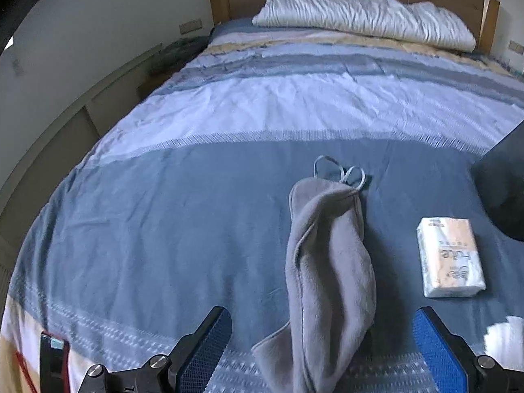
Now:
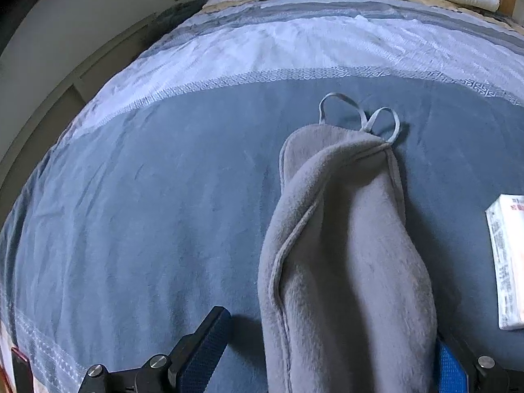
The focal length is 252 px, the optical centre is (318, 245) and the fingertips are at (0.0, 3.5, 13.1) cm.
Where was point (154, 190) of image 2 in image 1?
[201, 213]
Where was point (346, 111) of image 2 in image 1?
[331, 168]
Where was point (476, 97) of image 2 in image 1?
[427, 149]
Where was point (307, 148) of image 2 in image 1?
[306, 193]
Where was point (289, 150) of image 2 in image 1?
[295, 194]
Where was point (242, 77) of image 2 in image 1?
[257, 135]
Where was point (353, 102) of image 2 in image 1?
[336, 161]
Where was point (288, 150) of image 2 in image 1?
[294, 194]
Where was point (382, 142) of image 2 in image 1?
[352, 190]
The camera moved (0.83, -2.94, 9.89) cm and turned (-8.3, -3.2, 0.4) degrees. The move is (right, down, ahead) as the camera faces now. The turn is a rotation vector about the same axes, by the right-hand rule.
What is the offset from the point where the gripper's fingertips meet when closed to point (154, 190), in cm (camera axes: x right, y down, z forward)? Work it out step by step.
In image 1: (201, 213)
Lens distortion: too large to triangulate
Depth by eye: about 15.5 cm
Right of the camera: about -12.3 cm
Down from the camera: about -4.1 cm
From the fingertips = (right, down, depth) - fingertips = (-12.3, -4.1, 15.5) - (0.0, 3.5, 13.1) = (-12.3, -7.6, 2.4) cm
Between the fingers? no
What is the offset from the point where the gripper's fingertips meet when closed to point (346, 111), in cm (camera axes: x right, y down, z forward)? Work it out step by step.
In image 1: (331, 168)
Lens distortion: too large to triangulate
Depth by eye: about 17.8 cm
Right of the camera: about 2.2 cm
Down from the camera: about -10.6 cm
From the fingertips = (right, down, depth) - fingertips = (2.2, -10.6, 17.8) - (0.0, 3.5, 13.1) = (2.2, -14.1, 4.7) cm
Between the fingers? no
